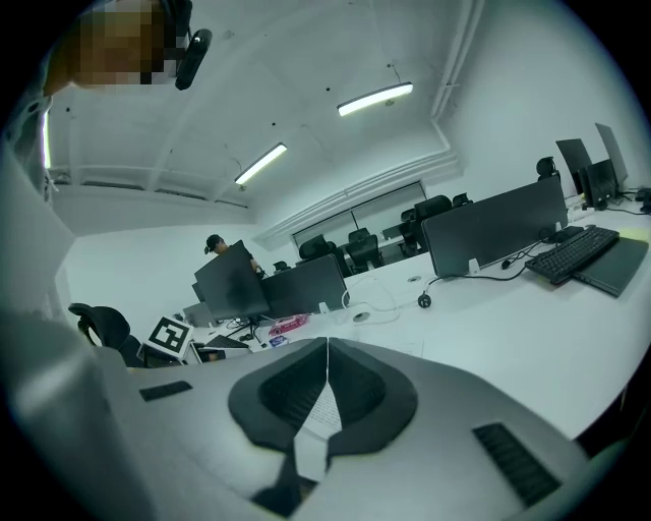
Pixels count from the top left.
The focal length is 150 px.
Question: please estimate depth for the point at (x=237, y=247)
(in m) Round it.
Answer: 0.65 metres.

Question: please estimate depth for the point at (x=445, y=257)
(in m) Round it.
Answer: 0.49 metres.

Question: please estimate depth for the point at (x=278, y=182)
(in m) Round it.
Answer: 3.56 metres.

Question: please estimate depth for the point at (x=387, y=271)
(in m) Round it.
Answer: 1.00 metres.

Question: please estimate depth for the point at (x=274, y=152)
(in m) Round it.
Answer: 2.11 metres.

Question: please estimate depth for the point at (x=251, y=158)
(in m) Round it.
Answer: 2.68 metres.

